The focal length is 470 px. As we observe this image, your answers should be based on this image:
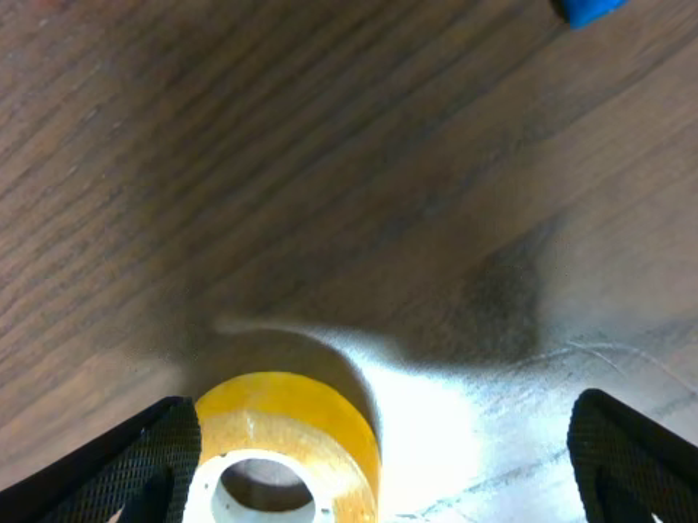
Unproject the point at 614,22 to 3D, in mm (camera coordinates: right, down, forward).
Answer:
(55, -49, 93)

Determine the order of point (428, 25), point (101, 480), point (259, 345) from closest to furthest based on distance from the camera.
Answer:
1. point (101, 480)
2. point (428, 25)
3. point (259, 345)

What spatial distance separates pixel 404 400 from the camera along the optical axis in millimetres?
117

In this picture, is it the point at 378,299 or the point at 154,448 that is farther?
the point at 378,299

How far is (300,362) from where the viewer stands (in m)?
0.12

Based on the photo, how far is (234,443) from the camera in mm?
104

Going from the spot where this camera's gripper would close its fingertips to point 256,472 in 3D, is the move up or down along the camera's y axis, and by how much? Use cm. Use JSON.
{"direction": "down", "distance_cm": 2.1}

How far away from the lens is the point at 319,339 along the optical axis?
11.6 cm

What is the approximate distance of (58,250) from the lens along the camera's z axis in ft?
0.39

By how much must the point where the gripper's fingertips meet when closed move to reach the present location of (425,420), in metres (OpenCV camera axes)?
(0.013, 0.005, 0.022)

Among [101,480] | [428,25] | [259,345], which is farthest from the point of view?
[259,345]

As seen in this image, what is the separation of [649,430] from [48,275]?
0.13 metres

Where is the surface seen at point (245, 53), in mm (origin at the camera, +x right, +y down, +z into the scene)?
(-22, -45, 104)

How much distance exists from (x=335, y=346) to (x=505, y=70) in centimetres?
7.4

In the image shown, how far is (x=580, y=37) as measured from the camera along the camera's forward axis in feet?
0.31

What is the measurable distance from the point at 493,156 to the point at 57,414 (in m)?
0.13

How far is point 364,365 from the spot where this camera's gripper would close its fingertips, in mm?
23

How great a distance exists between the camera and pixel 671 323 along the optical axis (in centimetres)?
10.4

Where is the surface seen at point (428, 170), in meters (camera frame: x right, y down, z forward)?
(0.018, -0.020, 0.104)

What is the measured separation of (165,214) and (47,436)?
0.07m

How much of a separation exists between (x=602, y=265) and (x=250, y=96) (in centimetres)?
8.8

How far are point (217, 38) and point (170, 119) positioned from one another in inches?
0.82

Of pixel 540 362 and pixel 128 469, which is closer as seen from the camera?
pixel 128 469

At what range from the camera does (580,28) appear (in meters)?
0.09

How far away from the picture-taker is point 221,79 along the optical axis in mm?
106

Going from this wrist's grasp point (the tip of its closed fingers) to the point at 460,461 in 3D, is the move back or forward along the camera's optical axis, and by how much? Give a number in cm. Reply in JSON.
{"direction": "forward", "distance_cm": 2.4}

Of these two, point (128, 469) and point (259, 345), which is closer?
point (128, 469)
